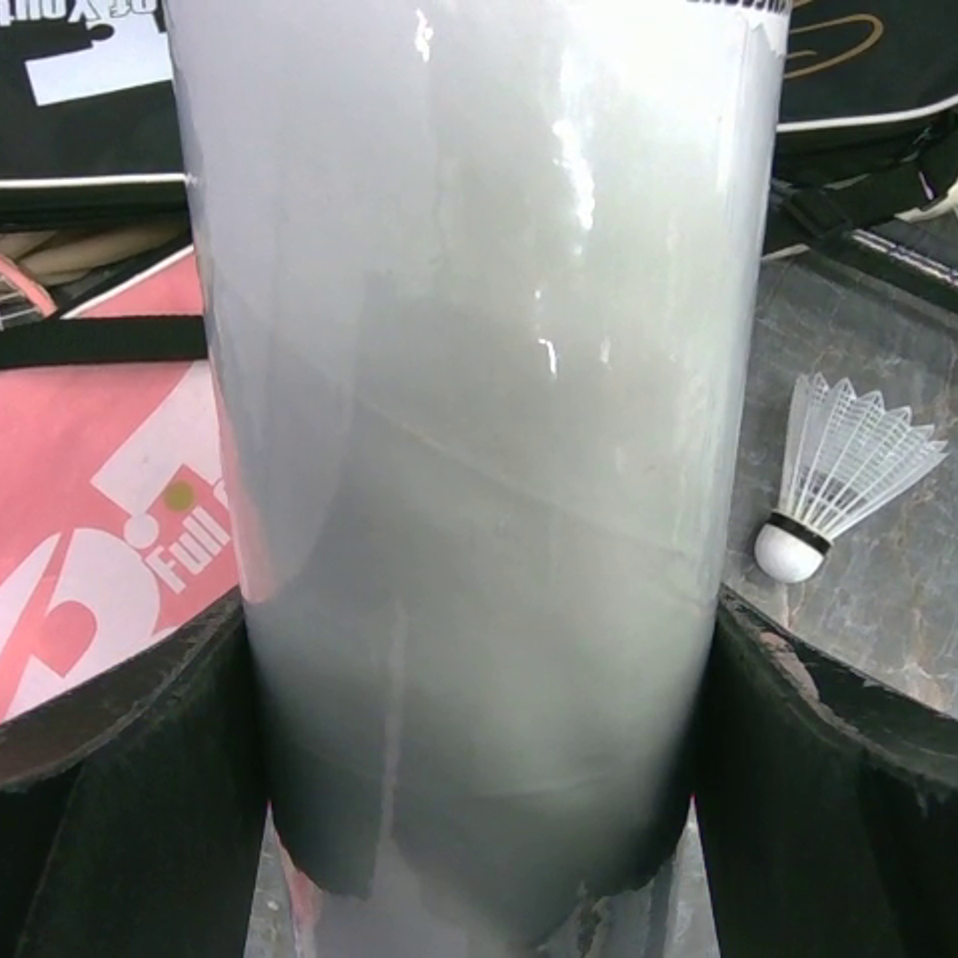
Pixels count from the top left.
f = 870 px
Which way, and how far, should the hand shift sideways to be centered on the pink cover seen at (6, 549)? Use a full sentence. Relative to the jaws, the side-to-side position of the pink cover seen at (6, 549) is 181 mm to the left.
Say how far the tool tip is from the long white tube seen at (478, 168). Use a full sentence. Measured from the fingertips, the long white tube seen at (478, 168) is 91 mm away.
Sideways adjustment for the white shuttlecock seen at (859, 454)? Use a full sentence. The lateral move that lines the hand up with the white shuttlecock seen at (859, 454) is 143 mm to the right.
Question for the scene: gripper goes 200 mm ahead in its facing direction — is the white shuttlecock seen at (859, 454) still beyond it? Yes or no? no
